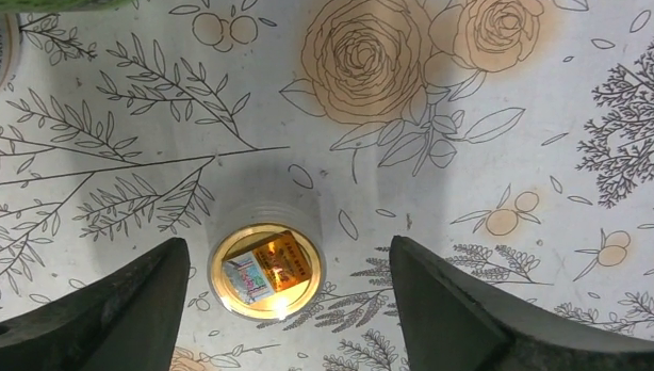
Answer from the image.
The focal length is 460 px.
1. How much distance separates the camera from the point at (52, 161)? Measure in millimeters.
142 millimeters.
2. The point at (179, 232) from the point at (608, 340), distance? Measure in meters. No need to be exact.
0.13 meters.
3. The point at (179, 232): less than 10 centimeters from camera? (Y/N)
N.
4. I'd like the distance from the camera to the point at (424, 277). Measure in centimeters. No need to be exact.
12 centimeters.
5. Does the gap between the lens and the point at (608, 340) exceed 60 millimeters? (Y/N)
Y.
